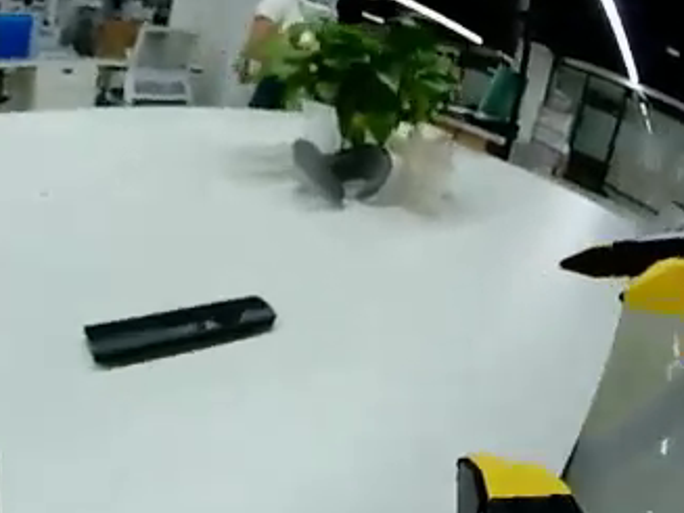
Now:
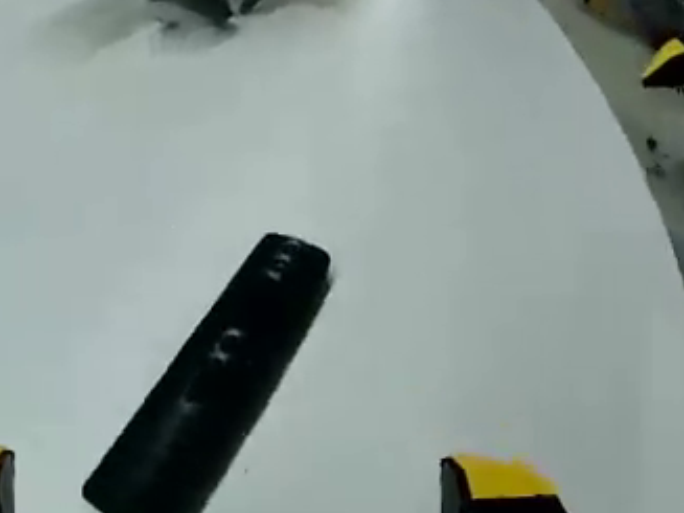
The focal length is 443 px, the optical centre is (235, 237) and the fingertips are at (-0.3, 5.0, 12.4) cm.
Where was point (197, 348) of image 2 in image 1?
[181, 314]
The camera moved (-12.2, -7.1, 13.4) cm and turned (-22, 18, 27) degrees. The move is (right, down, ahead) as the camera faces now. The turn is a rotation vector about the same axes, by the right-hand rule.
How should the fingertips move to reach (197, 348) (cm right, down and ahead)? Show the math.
In image 1: (181, 314)
Lens distortion: small
Corrected for the turn = (181, 314) rotated by (22, -18, -27) degrees = (38, 199)
Parallax in x = 38 - 197 = -159 px
Pixels from centre = 38 - 235 = -197 px
Depth = (focal length · move right - pixels from centre · move ahead) / parallax = (443 · (-12.2) - (-197) · 13.4) / (-159) = (-5404.6 - (-2639.8)) / (-159) = -2764.8 / (-159) = 17.4 cm
Right of the camera = (x - centre x) · depth / focal length = (197 - 235) · 17.4 / 443 = -1.5 cm
Down from the camera = (y - centre y) · depth / focal length = (348 - 237) · 17.4 / 443 = 4.4 cm
Offset = (right, down, depth) - fingertips = (-1.5, 4.4, 17.4) - (-0.3, 5.0, 12.4) = (-1.2, -0.6, 5.0) cm
Between the fingers? no
